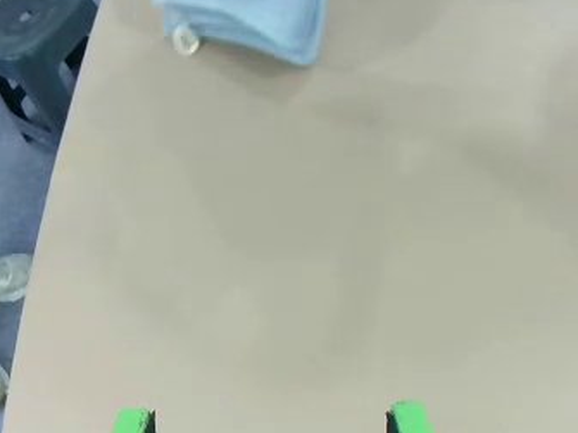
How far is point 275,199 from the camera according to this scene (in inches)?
20.60

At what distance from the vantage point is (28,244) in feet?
5.22

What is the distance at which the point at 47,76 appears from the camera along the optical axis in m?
1.40

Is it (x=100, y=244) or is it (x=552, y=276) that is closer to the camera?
(x=552, y=276)

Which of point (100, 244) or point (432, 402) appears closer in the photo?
point (432, 402)

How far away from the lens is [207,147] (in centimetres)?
55.7

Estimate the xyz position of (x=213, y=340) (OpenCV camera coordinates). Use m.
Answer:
(-0.058, 0.095, 0.473)

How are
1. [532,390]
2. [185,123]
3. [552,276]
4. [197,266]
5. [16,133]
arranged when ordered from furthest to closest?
[16,133] → [185,123] → [197,266] → [552,276] → [532,390]

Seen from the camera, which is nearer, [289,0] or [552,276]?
[552,276]

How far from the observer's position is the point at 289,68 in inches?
23.10

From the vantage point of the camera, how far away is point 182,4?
0.55m

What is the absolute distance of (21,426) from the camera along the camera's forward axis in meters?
0.46

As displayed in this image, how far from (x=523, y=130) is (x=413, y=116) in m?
0.10

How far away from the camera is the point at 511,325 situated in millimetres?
448

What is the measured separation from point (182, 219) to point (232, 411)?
17.0 cm

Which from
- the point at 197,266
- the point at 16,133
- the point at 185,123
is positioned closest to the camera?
the point at 197,266

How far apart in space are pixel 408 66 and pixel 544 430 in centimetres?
34.4

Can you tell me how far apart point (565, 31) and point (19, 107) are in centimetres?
143.5

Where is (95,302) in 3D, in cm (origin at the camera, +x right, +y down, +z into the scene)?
(-16.1, 7.0, 50.1)

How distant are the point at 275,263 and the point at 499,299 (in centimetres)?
17.8

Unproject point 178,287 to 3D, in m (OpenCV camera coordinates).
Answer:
(-0.089, 0.057, 0.497)

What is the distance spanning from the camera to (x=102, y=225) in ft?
1.75

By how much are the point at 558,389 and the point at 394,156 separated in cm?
23.4
